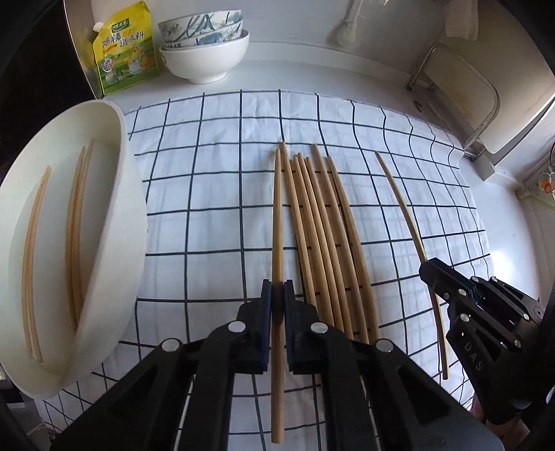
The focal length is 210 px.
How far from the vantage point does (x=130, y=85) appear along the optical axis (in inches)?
9.91

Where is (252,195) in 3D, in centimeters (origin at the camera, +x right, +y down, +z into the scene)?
(-2.2, -3.4, 18.8)

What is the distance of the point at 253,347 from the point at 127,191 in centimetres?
11.3

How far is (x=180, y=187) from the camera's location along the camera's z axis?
0.18 meters

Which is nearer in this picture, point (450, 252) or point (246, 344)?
point (246, 344)

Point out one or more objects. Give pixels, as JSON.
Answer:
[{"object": "tub", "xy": [75, 236]}, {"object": "yellow seasoning pouch", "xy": [123, 49]}]

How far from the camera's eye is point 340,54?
29.5 cm

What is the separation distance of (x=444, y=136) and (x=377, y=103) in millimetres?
131

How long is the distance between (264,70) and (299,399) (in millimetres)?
438

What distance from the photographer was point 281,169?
20.1 centimetres

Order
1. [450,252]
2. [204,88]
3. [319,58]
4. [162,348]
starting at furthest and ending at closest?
[319,58] → [204,88] → [450,252] → [162,348]

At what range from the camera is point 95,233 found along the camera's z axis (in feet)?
0.44

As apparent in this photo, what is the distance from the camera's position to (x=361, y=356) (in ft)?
0.22

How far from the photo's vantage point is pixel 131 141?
19.7 centimetres

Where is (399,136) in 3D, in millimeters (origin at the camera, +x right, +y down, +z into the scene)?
(171, -135, 240)

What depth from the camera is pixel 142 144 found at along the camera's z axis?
0.20 metres

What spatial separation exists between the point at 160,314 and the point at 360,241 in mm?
184
